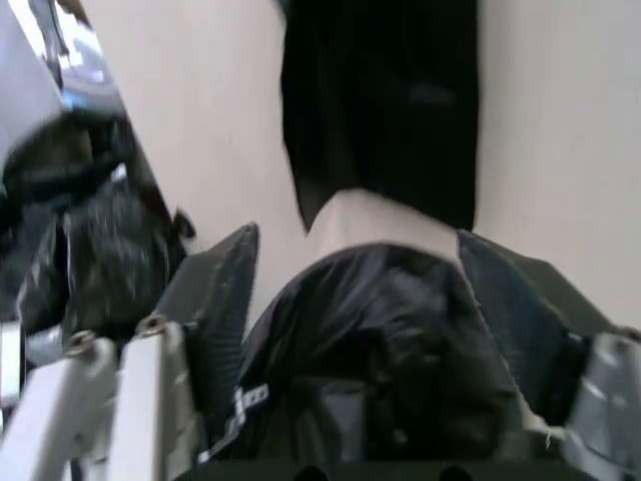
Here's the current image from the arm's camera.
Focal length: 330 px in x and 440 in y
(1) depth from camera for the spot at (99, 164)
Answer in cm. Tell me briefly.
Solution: The spot at (99, 164) sits 86.7 cm from the camera.
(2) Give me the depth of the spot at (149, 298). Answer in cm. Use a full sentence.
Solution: The camera is separated from the spot at (149, 298) by 68.6 cm.
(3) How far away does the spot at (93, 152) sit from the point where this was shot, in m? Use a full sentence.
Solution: Looking through the camera, the spot at (93, 152) is about 0.909 m away.
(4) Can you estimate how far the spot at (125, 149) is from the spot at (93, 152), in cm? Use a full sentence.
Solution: A string stretched from the spot at (93, 152) to the spot at (125, 149) would measure 8.1 cm.
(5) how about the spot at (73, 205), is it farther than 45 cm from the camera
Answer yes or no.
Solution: Yes
